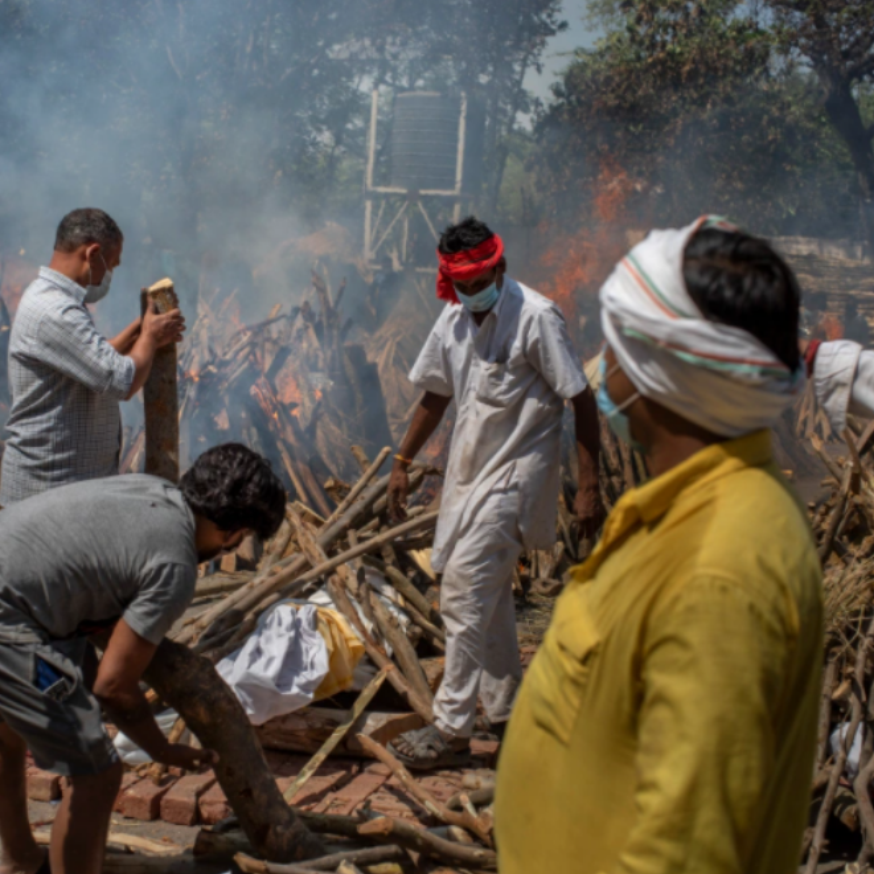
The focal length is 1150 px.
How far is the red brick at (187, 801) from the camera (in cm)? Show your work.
Endpoints: (208, 770), (180, 824)
Actual span: about 23.9 cm
Apparent span = sqrt((208 - 180)^2 + (824 - 770)^2) = 61 px
Depth = focal length * actual span / apparent span = 1150 * 23.9 / 61 = 450.6 cm
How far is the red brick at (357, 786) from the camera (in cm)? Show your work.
Endpoints: (382, 763), (331, 814)
Actual span: about 29.4 cm
Apparent span = sqrt((382 - 331)^2 + (814 - 763)^2) = 72 px
Depth = focal length * actual span / apparent span = 1150 * 29.4 / 72 = 469.6 cm
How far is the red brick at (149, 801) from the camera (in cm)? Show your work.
Endpoints: (116, 811), (177, 778)
Actual span: about 27.4 cm
Apparent span = sqrt((177 - 116)^2 + (811 - 778)^2) = 69 px
Depth = focal length * actual span / apparent span = 1150 * 27.4 / 69 = 456.7 cm
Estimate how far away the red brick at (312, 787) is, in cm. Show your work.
Endpoints: (282, 792), (355, 769)
Actual span: about 31.5 cm
Apparent span = sqrt((355 - 282)^2 + (792 - 769)^2) = 77 px
Depth = focal length * actual span / apparent span = 1150 * 31.5 / 77 = 470.5 cm
